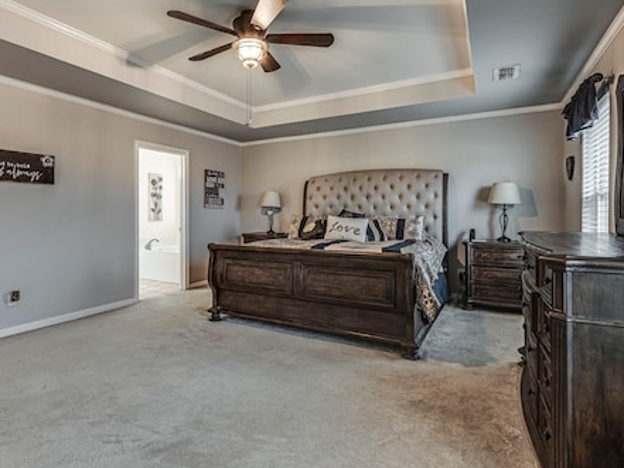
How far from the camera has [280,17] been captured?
2.99 m

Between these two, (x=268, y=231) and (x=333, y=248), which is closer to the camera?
(x=333, y=248)

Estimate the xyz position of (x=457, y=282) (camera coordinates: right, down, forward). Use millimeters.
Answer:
(1887, 620, 5303)

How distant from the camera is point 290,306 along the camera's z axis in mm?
3740

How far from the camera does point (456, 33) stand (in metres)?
3.36

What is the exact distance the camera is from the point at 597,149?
11.1 feet

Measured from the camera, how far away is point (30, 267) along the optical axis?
362cm

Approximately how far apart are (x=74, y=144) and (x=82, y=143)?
4.0 inches

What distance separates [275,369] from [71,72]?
3166 millimetres

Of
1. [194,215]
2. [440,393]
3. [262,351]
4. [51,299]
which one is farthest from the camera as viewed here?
[194,215]

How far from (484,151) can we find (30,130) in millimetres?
5292

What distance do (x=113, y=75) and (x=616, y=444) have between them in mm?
4170

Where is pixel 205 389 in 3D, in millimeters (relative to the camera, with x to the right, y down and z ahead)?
(-709, 1017, 2508)

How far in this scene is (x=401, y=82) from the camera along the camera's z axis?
4.58m

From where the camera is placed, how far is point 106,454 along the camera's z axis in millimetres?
1798

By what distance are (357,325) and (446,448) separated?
1507 mm

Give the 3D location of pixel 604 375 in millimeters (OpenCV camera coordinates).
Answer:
(951, 460, 1384)

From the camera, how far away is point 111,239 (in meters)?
4.47

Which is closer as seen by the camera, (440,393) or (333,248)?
(440,393)

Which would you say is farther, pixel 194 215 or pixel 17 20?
pixel 194 215

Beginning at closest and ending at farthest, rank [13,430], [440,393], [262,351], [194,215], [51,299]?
1. [13,430]
2. [440,393]
3. [262,351]
4. [51,299]
5. [194,215]

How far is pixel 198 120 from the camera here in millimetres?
5068

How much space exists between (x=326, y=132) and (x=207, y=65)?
2.45 meters
